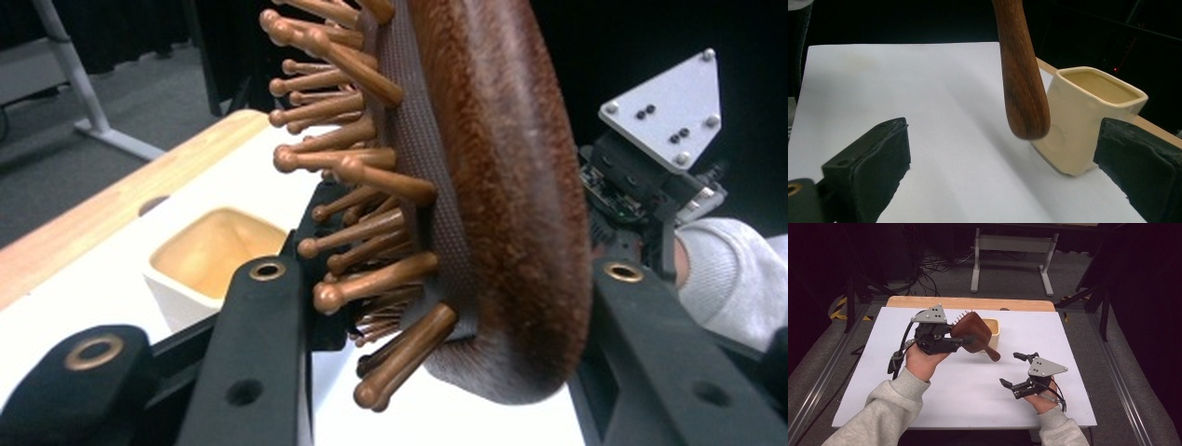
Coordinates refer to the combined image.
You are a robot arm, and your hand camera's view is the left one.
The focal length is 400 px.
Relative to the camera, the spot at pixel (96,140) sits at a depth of 161.4 centimeters.
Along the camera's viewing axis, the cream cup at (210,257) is 31.4 centimeters out.
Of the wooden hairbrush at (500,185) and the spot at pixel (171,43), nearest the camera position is the wooden hairbrush at (500,185).
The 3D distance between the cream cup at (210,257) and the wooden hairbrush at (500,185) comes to 30.3 centimeters.
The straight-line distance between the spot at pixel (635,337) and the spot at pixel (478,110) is 4.3 centimeters.
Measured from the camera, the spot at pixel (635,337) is 6.3 centimeters away.
